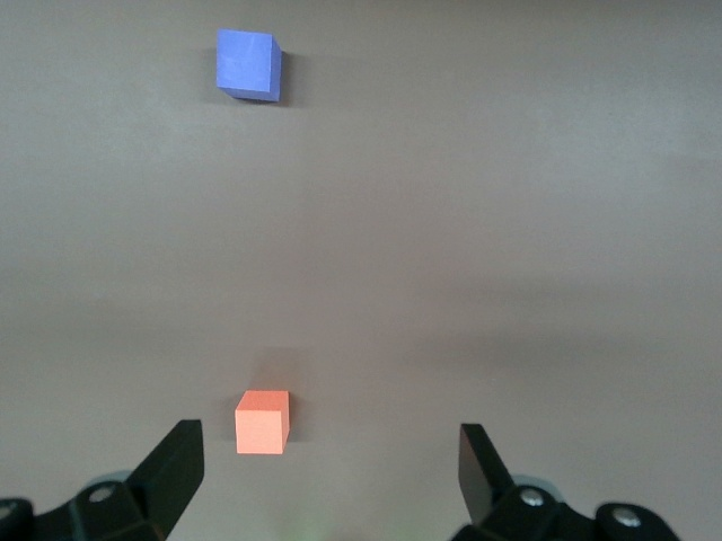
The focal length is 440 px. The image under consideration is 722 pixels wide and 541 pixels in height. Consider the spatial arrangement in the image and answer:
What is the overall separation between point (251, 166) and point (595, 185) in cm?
44.7

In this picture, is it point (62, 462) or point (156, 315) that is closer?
point (156, 315)

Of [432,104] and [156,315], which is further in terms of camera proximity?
[156,315]

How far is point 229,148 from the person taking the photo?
55.0 centimetres

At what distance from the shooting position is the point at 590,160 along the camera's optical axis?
0.561m

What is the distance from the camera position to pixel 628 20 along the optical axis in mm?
528

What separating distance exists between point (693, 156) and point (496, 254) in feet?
0.922

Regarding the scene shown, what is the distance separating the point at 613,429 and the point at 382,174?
0.503 metres

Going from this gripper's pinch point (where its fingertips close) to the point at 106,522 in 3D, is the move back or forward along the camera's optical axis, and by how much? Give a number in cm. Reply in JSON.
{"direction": "back", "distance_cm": 6.7}

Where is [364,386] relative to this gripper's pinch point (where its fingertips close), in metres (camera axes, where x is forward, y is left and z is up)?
(0.454, -0.012, -0.101)

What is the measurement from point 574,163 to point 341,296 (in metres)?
0.351

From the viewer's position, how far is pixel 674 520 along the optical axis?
0.670 m

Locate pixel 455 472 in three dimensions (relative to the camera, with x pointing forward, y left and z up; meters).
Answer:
(0.649, -0.136, -0.300)

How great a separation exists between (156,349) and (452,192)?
0.457 meters

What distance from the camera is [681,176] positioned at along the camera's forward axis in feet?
1.856

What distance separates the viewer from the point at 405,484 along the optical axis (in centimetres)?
65.1

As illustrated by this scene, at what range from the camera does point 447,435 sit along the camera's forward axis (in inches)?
25.04

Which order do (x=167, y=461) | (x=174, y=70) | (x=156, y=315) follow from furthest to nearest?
1. (x=156, y=315)
2. (x=174, y=70)
3. (x=167, y=461)

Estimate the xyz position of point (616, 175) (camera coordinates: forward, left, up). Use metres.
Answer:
(0.565, -0.329, 0.127)

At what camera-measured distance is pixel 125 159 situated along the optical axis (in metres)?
0.550

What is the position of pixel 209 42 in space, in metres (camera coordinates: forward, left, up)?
(0.524, 0.187, 0.279)

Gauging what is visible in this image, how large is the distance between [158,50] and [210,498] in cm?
62.4

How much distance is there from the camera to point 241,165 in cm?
55.4

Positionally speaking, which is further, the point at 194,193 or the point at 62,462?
the point at 62,462

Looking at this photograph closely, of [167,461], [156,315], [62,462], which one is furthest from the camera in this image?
[62,462]

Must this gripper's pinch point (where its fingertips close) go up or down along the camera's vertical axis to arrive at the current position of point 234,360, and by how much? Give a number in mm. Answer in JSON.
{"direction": "down", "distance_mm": 63}

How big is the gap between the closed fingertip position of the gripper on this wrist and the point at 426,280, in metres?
0.438
